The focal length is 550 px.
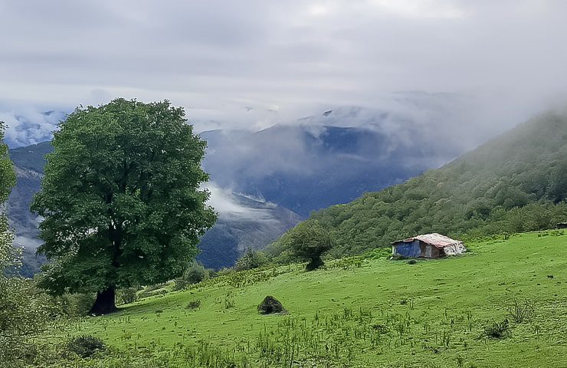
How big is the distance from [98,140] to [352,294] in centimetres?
1690

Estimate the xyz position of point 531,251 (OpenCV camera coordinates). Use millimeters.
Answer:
(14288, 3865, 31734)

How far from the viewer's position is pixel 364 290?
27.8m

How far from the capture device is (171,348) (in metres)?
20.2

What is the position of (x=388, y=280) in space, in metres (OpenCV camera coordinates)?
(5.66, 5.20, 29.78)

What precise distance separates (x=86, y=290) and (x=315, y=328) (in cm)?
1618

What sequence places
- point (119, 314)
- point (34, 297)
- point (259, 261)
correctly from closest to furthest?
point (34, 297) < point (119, 314) < point (259, 261)

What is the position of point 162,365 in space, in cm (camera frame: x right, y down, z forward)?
(-397, 597, 1812)

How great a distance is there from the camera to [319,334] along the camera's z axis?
20078mm

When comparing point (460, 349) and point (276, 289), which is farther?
point (276, 289)

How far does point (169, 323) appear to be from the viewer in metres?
25.5

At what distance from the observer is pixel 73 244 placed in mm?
32562

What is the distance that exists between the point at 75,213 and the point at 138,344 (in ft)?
39.8

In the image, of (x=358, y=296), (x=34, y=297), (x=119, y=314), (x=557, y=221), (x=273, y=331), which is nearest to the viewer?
(x=34, y=297)

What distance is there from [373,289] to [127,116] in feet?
57.7

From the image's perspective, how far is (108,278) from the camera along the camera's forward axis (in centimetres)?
3153

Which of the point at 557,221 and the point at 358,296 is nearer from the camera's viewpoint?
the point at 358,296

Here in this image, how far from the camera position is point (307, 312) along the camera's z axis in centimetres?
2439

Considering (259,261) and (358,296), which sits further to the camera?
(259,261)

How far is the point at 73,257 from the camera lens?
106 ft

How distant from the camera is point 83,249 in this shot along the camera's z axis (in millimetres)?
32938

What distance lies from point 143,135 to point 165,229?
5.79 m

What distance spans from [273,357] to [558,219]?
41.9m
